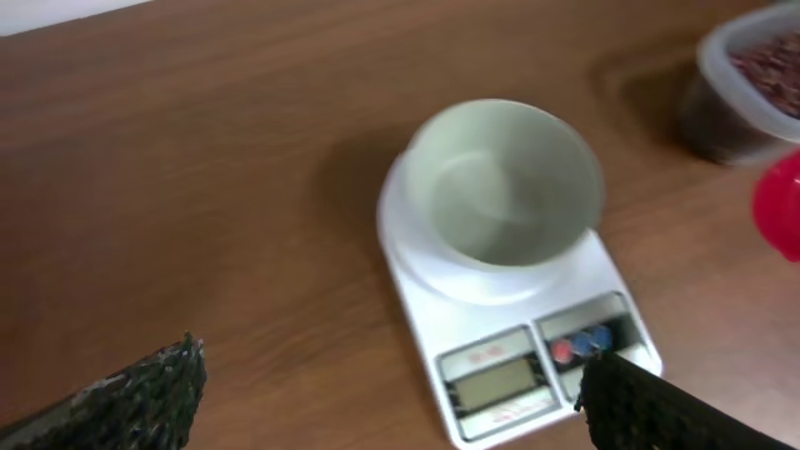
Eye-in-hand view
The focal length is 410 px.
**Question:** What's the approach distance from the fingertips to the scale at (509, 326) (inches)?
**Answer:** about 5.8 in

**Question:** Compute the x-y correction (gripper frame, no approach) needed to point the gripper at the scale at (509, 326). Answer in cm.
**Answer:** right: 7.4 cm, then down: 11.1 cm

